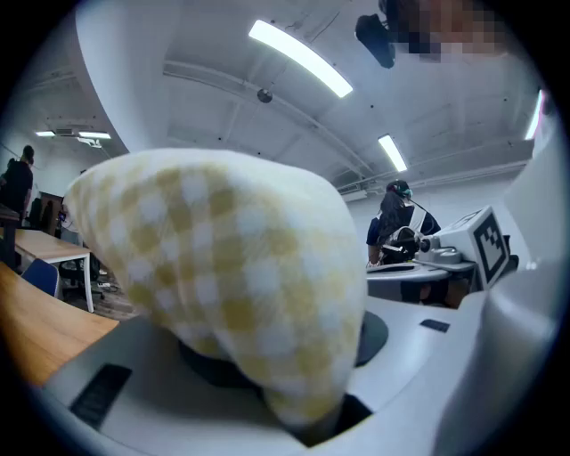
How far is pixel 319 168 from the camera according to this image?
11.896 feet

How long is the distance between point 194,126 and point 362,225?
517.8cm

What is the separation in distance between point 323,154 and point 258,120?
1722 mm

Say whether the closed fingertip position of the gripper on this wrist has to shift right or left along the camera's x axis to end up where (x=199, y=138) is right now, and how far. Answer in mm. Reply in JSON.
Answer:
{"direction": "left", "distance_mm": 1890}

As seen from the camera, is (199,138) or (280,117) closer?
(280,117)

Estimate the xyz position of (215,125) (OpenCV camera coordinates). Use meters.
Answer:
(-1.394, -2.076, 2.219)

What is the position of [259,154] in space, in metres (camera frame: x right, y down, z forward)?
(-0.609, -1.815, 3.174)

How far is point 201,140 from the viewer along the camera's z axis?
8.060 feet

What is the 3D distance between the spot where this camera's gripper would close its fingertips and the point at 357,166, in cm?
395.8

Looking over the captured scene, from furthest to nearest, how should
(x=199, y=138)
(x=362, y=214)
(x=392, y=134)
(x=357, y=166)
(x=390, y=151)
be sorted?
(x=362, y=214) > (x=357, y=166) > (x=199, y=138) > (x=392, y=134) > (x=390, y=151)

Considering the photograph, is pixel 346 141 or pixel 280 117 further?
pixel 346 141

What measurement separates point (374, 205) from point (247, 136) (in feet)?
13.140

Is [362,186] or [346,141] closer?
[346,141]

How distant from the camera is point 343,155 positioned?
281.5 cm

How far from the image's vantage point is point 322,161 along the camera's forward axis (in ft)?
10.858

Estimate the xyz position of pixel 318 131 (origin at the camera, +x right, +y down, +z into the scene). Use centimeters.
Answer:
(69.2, -186.4, 229.5)

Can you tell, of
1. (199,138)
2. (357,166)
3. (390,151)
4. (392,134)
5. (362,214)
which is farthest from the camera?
(362,214)

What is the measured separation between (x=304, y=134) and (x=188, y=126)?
2.464 meters

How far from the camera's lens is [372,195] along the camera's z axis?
147.27 inches

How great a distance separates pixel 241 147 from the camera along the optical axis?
290.6 centimetres

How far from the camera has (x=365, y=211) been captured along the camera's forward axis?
3.884m

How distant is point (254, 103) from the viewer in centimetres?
171.4

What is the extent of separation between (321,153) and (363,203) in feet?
7.216

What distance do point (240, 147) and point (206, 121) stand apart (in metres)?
1.000

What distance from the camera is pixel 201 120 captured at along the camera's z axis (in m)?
2.042

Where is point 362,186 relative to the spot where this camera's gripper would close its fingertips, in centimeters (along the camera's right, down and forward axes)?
(230.7, -118.2, 338.5)
